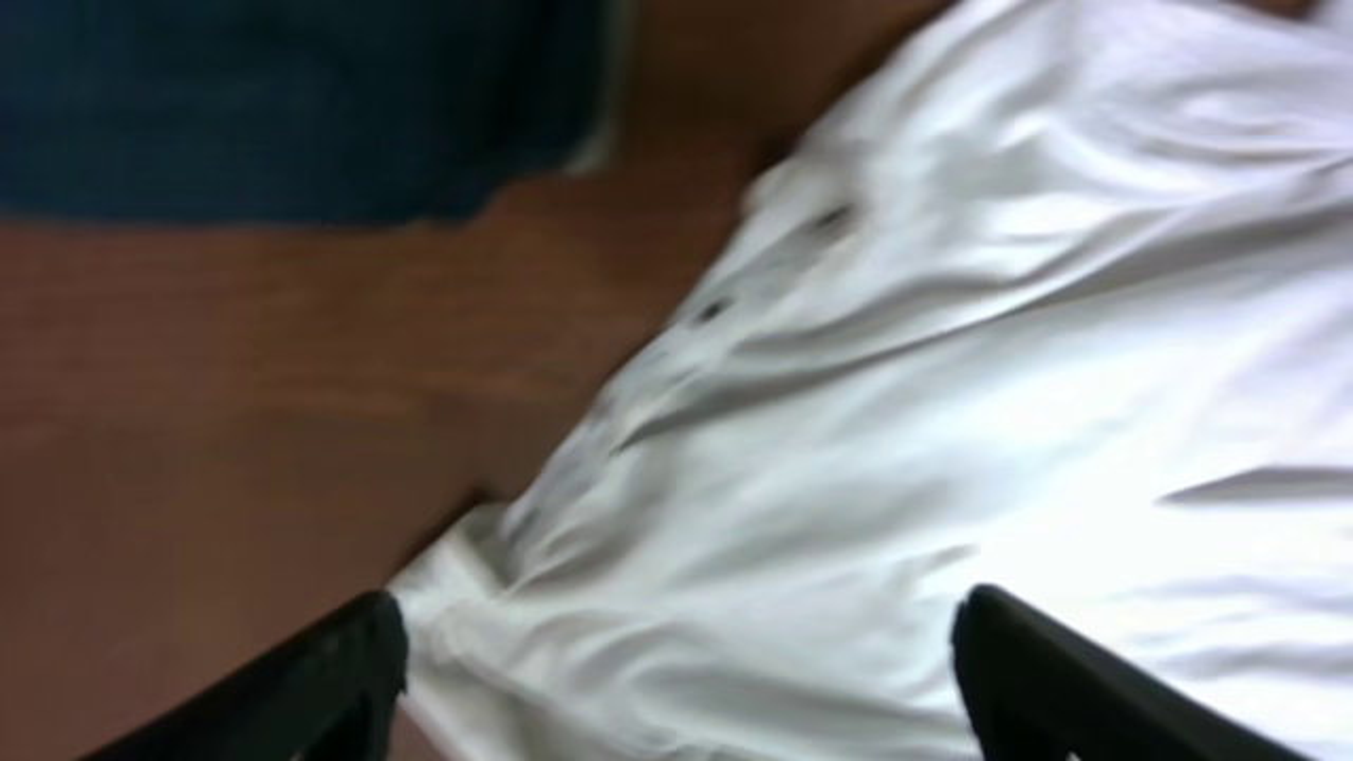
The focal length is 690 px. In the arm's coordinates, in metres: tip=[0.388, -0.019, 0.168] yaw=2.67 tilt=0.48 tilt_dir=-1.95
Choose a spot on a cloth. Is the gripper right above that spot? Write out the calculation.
Cloth: at (994, 373)
Spot straight below the gripper: (699, 477)
Error right in the image ≈ 0.114 m
Error up in the image ≈ 0.041 m
Image right, in the arm's axes = (cos(yaw), sin(yaw)) = (cos(2.67), sin(2.67)) = (-0.891, 0.454)
Image up, in the arm's axes = (-sin(yaw), cos(yaw)) = (-0.454, -0.891)
Move = error right · image right + error up · image up = 0.114 · (-0.891, 0.454) + 0.041 · (-0.454, -0.891) = (-0.120, 0.015) m
New position = tip + move = (0.388, -0.019) + (-0.120, 0.015) = (0.268, -0.004) m
Distance to move = √((-0.120)² + 0.015²) = 0.121 m
Lined up (within 0.02 m)? 0.121 ≥ 0.02, so no
